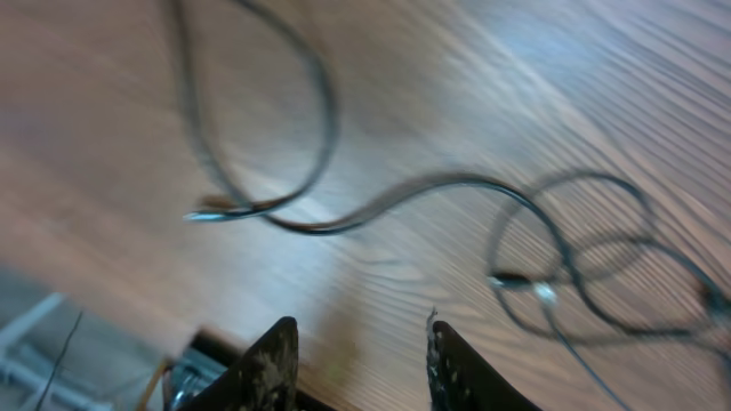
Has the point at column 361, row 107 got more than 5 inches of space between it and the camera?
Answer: yep
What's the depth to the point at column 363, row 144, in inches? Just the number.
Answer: 10.1
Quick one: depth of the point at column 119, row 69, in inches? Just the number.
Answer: 10.0
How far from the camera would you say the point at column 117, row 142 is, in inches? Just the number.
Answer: 11.1
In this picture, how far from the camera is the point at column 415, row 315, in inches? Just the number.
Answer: 12.7
